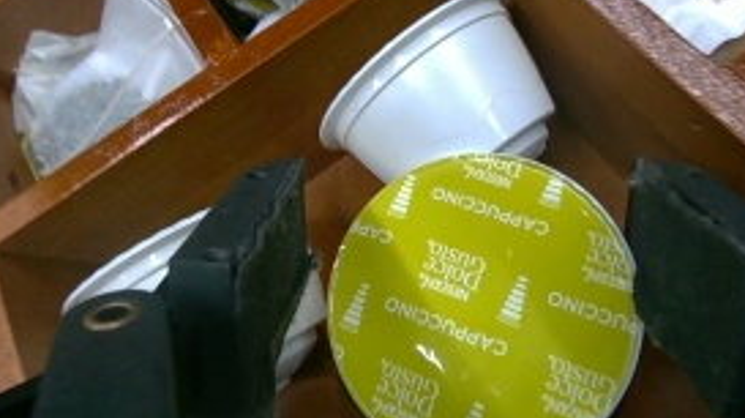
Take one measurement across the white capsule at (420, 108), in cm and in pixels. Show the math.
True size ≈ 4.6 cm
Edge pixels: (329, 147), (533, 61)
Size in pixels = sqrt((533 - 329)^2 + (147 - 61)^2) = 221 px
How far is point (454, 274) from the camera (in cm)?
10.4
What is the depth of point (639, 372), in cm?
12.3
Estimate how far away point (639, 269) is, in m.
0.095
